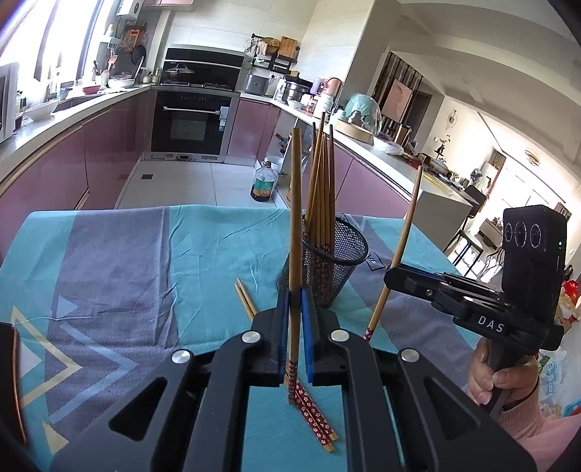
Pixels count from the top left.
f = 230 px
- Find the depth of pixel x=273, y=59. (Unit: meters) A rough figure will do. Digits only.
= 2.1
- Which object, pixel x=275, y=144 or pixel x=256, y=335, has more distance to the camera?
= pixel x=275, y=144
- Is pixel x=208, y=190 less than 3 m out from the lens?
= Yep.
